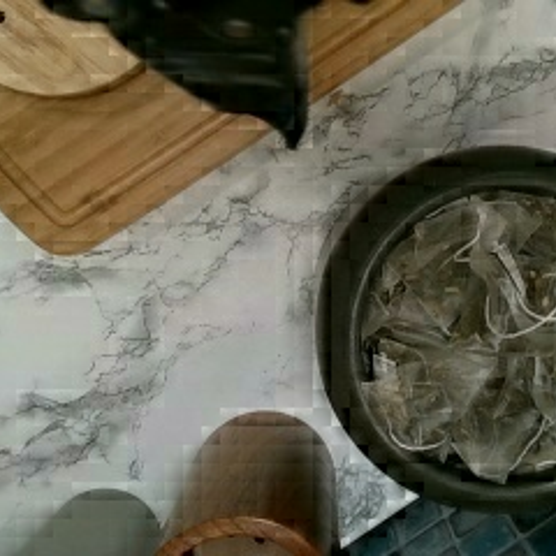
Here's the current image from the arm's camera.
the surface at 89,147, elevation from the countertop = 2 cm
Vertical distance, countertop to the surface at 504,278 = 15 cm
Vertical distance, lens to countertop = 44 cm
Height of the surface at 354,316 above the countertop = 14 cm
